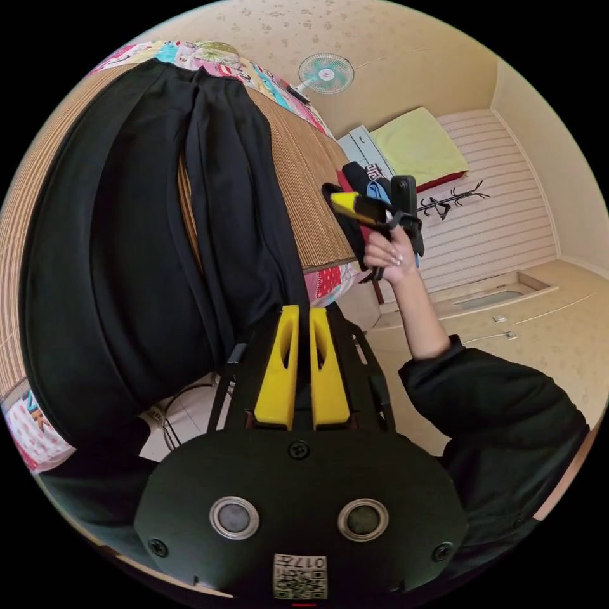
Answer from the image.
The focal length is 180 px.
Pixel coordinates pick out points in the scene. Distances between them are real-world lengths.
**Question:** From the spot at pixel column 159, row 225, how far is the spot at pixel column 354, row 387? Reply in plain English.
**Answer:** My estimate is 23.6 centimeters.

**Question:** Do you think the spot at pixel column 464, row 275 or the spot at pixel column 306, row 177 is closer to the camera? Reply in plain English.
**Answer:** I'd say the spot at pixel column 306, row 177.

**Question:** What's the length of the vector from the spot at pixel column 396, row 164 to the spot at pixel column 452, row 212? Reply in plain English.
**Answer:** About 98.8 centimeters apart.

**Question:** Could you estimate how far the spot at pixel column 396, row 164 is from the camera? Reply in plain English.
**Answer:** 159.4 centimeters or so.

**Question:** Compute the norm of the vector from the spot at pixel column 164, row 276 to the spot at pixel column 464, row 275. Reply in plain English.
**Answer:** Estimated: 320.1 centimeters.

**Question:** What's the distance to the spot at pixel column 354, row 387 from the camera position? Reply in plain English.
**Answer:** Around 7.2 centimeters.

**Question:** Say the depth of the spot at pixel column 452, row 212. Reply in plain English.
**Answer:** It's about 171.2 centimeters away.

